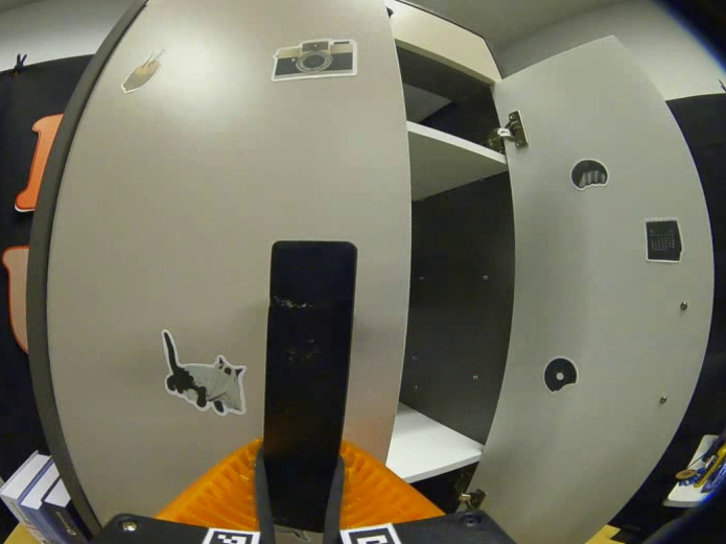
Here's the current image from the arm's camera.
Compute the depth of the point at <195, 206> in camera coordinates.

16.8 centimeters

Let me check the distance from the point at <313, 314> to the point at <479, 79>.

52.3 centimeters

The point at <313, 314> vs the point at <178, 199>: is the first one farther from the camera? True or false?

false

What's the z-distance of the point at <479, 79> from the camera?

42.6 centimeters

What's the distance to the point at <136, 315> from the camera position?

16.5 centimeters

Compute the depth of the point at <143, 497> in camera coordinates.

15.7 centimeters

Any idea how far the point at <136, 315> is from the point at <195, 206>?

8.5 centimeters

